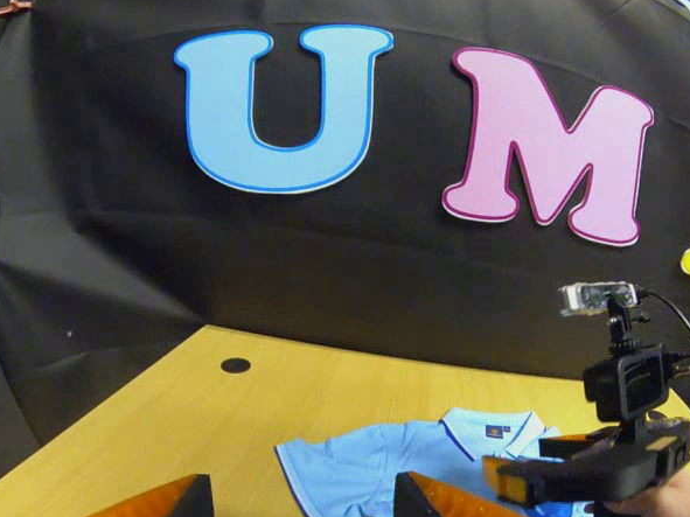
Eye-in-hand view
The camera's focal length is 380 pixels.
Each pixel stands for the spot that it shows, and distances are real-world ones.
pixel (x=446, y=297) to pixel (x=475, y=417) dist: 23cm
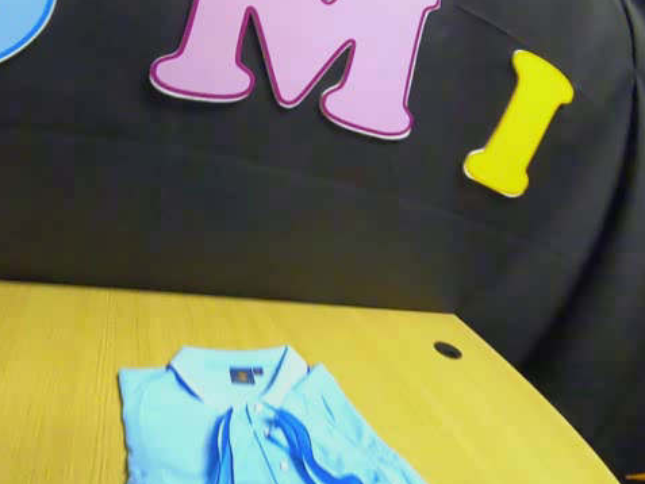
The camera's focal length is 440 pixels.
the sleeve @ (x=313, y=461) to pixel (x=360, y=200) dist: 41cm
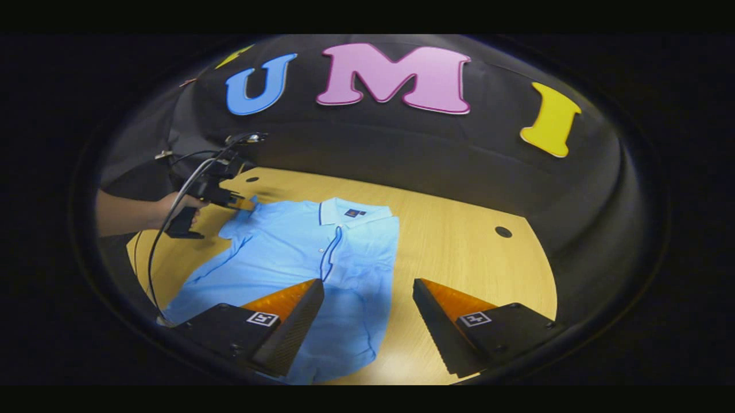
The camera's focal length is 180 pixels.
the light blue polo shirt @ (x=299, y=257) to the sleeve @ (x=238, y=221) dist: 24cm
